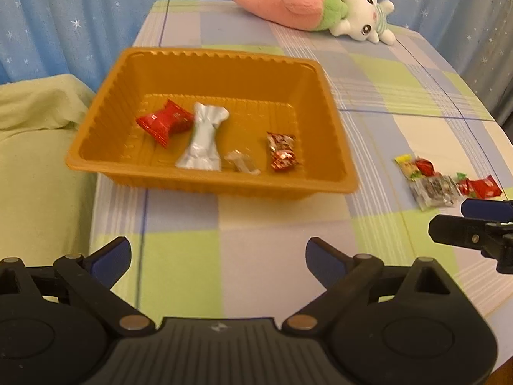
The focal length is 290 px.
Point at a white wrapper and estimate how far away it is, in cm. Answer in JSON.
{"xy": [201, 155], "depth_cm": 30.3}
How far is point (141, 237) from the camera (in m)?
0.272
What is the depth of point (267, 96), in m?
0.393
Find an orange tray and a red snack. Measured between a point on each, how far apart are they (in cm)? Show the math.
Orange tray: at (269, 93), depth ≈ 38.9 cm
Red snack: at (169, 121), depth ≈ 32.4 cm
Gap across the image ≈ 13.8 cm
Depth gap = 38.9 − 32.4 = 6.5 cm
Distance = √(gap across the image² + depth gap²) = √(13.8² + 6.5²) = 15.3 cm
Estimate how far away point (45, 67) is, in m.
0.838
